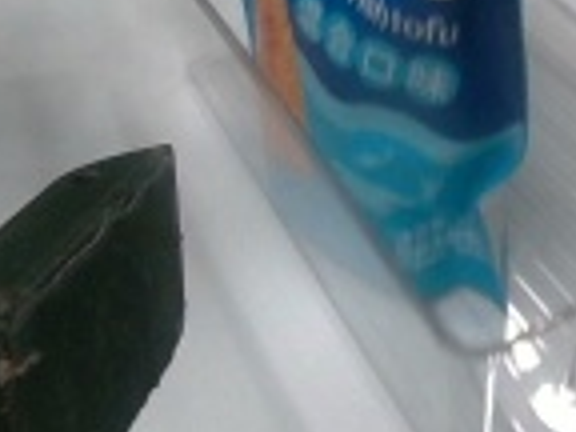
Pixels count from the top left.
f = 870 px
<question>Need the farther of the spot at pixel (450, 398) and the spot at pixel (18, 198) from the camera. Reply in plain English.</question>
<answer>Of the pair the spot at pixel (450, 398) and the spot at pixel (18, 198), the one farther out is the spot at pixel (18, 198).</answer>
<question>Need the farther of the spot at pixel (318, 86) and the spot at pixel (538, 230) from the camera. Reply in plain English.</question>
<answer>Of the pair the spot at pixel (318, 86) and the spot at pixel (538, 230), the one farther out is the spot at pixel (538, 230).</answer>
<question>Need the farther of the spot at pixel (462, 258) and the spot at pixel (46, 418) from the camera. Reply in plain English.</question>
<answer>Of the pair the spot at pixel (462, 258) and the spot at pixel (46, 418), the one farther out is the spot at pixel (462, 258).</answer>
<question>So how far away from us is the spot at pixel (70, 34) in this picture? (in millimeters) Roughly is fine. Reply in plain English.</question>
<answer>The depth at the spot at pixel (70, 34) is 458 mm.</answer>
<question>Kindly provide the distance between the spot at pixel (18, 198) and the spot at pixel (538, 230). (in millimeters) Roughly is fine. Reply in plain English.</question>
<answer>Straight-line distance, the spot at pixel (18, 198) to the spot at pixel (538, 230): 210 mm.</answer>
